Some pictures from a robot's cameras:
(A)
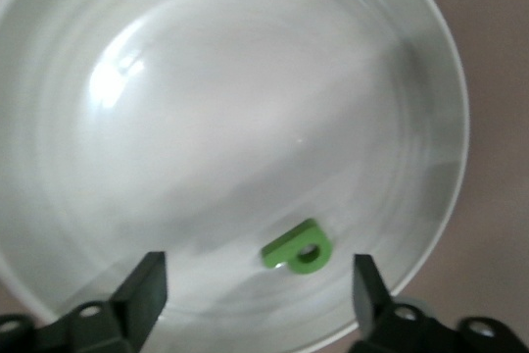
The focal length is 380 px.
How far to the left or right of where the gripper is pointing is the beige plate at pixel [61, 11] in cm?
Left: 7cm
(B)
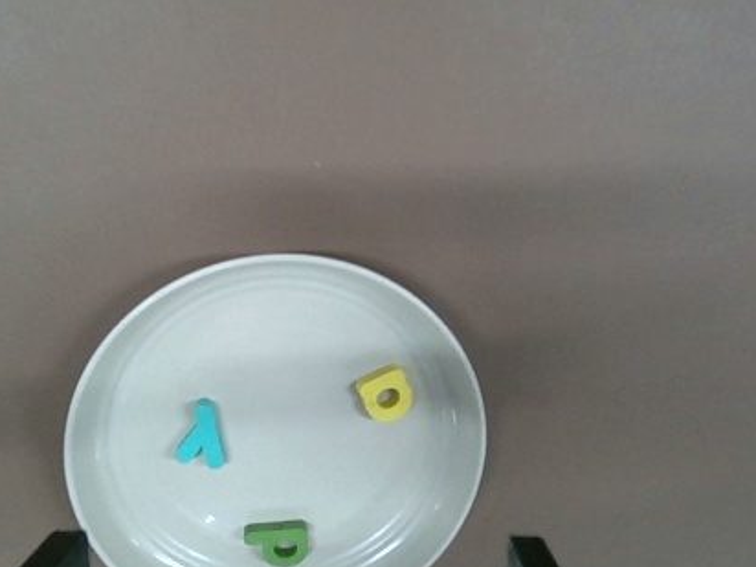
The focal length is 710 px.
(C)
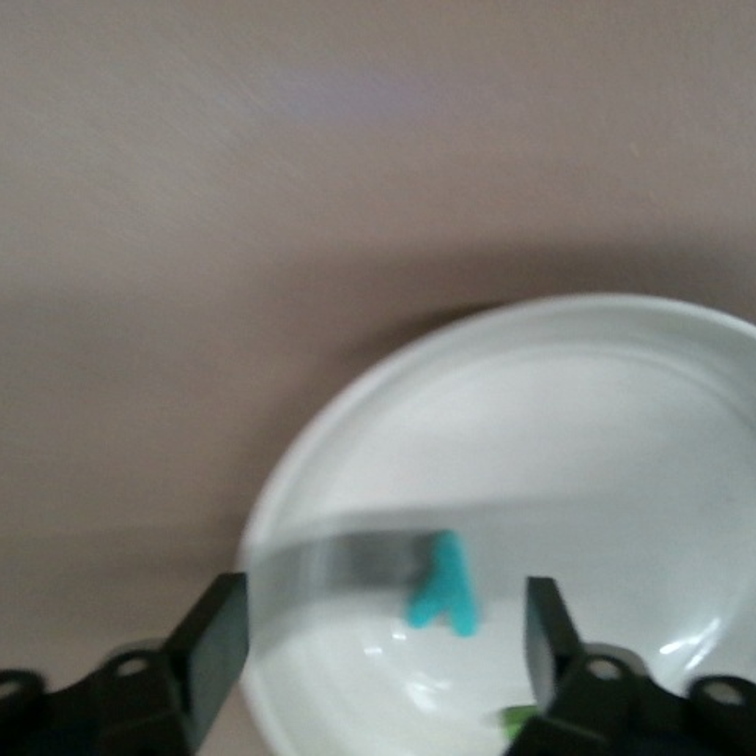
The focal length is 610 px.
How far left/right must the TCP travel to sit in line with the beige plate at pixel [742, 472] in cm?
Right: 11cm
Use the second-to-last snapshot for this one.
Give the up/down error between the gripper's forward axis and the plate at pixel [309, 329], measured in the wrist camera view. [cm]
Up: 2cm
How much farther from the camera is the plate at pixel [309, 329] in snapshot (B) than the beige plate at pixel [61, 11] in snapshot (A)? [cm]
21cm
